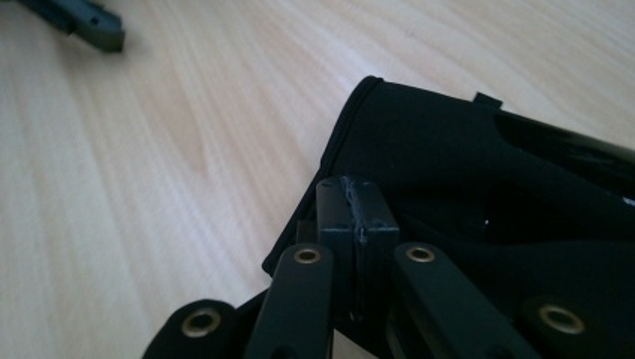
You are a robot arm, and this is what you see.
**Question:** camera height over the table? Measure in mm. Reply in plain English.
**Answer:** The lens's height over the table is 114 millimetres.

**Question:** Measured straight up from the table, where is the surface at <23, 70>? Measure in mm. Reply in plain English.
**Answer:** Relative to the table, the height of the surface at <23, 70> is 0 millimetres.

